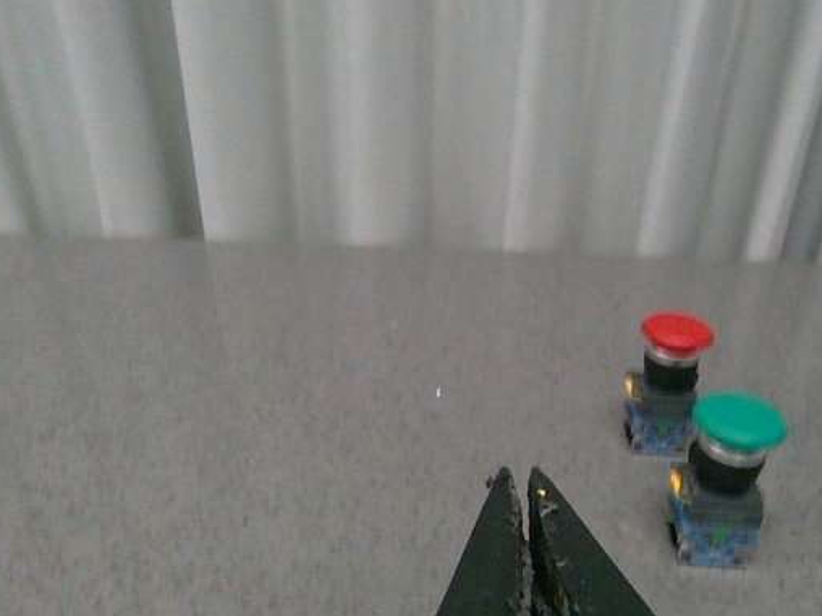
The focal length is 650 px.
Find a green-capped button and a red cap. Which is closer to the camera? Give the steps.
Green-capped button: pixel (738, 421), depth: about 27.0 cm
Red cap: pixel (678, 333), depth: about 34.6 cm
Depths: 27.0 < 34.6
Closer to the camera: green-capped button
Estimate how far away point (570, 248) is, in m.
0.701
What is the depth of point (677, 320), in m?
0.357
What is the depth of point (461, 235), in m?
0.700
